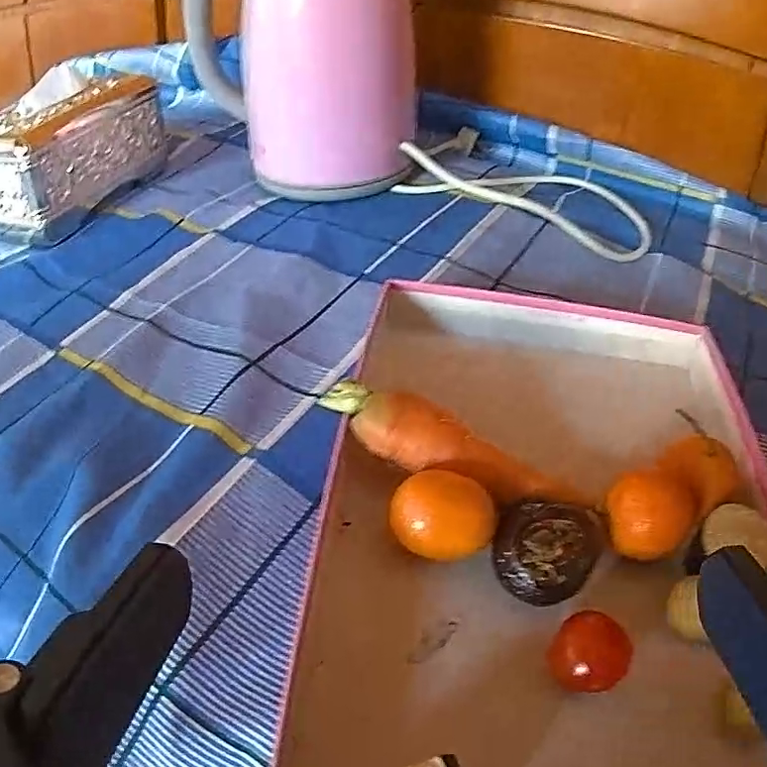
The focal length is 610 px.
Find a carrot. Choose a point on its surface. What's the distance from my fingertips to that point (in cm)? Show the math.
Where the fingertips would meet: pixel (442, 527), depth ≈ 13.1 cm
Carrot: pixel (400, 427), depth ≈ 23.8 cm
Ahead = object depth − fingertip depth = 23.8 − 13.1 = 10.7 cm
Right of the fingertips ≈ -1.6 cm
Down from the fingertips ≈ -1.2 cm
Straight-line distance = √(ahead² + right² + down²) = √(10.7² + (-1.6)² + (-1.2)²) = 10.9 cm
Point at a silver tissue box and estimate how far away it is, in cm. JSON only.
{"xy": [38, 167], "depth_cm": 37.7}
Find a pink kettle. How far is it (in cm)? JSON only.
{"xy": [324, 24], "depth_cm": 39.3}
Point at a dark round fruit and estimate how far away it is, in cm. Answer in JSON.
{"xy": [549, 543], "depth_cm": 21.9}
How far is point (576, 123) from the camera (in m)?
0.562
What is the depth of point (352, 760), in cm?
17.0
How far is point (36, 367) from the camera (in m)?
0.303
